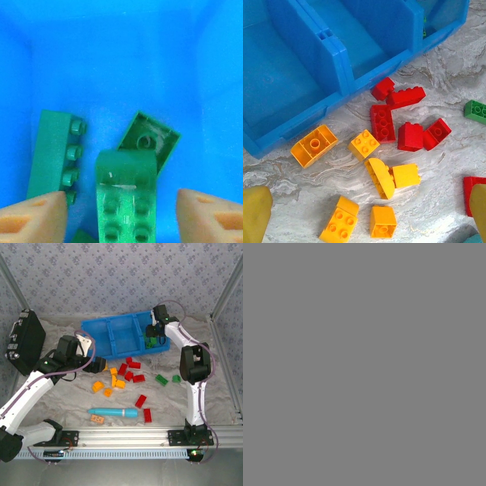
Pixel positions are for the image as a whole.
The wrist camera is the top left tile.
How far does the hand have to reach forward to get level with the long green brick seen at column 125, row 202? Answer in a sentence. Along the gripper's pointing direction, the long green brick seen at column 125, row 202 lies ahead of the fingertips by 0.5 cm.
